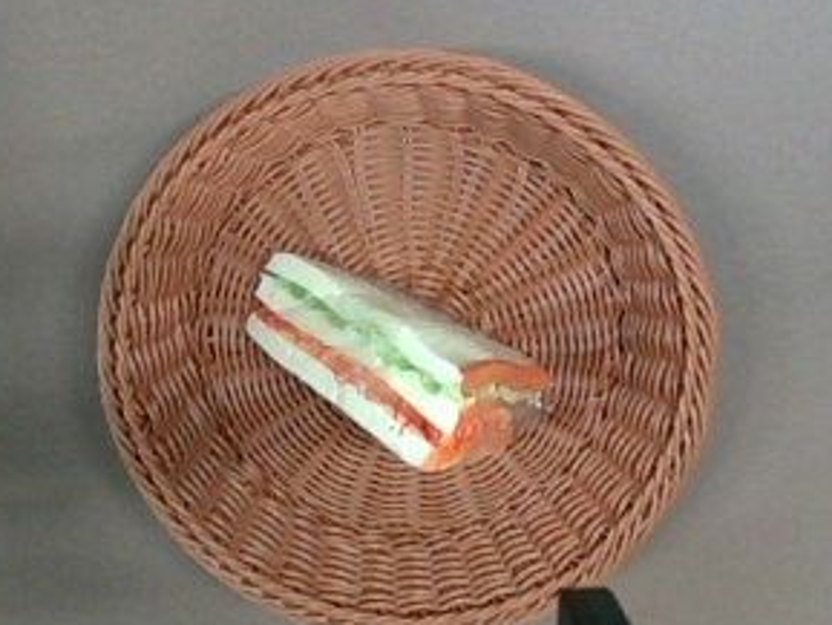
the sandwich near column 392, row 364 width, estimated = 6.2 centimeters.
physical length of the sandwich near column 392, row 364 = 13.5 centimeters.
distance camera to the sandwich near column 392, row 364 = 48.1 centimeters.
